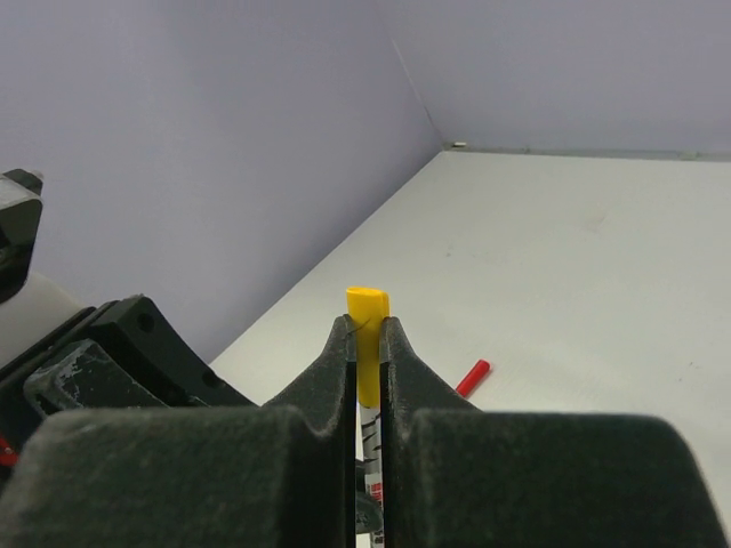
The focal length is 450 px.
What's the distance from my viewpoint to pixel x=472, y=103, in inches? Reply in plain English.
Pixel x=472, y=103 sits 28.5 inches from the camera.
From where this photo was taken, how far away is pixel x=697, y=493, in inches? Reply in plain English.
The distance from the camera to pixel x=697, y=493 is 1.2 inches.
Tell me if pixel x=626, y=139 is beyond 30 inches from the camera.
no
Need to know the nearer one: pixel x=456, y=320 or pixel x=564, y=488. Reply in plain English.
Of pixel x=456, y=320 and pixel x=564, y=488, the lower depth value goes to pixel x=564, y=488.
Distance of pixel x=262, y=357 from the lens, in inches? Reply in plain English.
Pixel x=262, y=357 is at a depth of 24.8 inches.
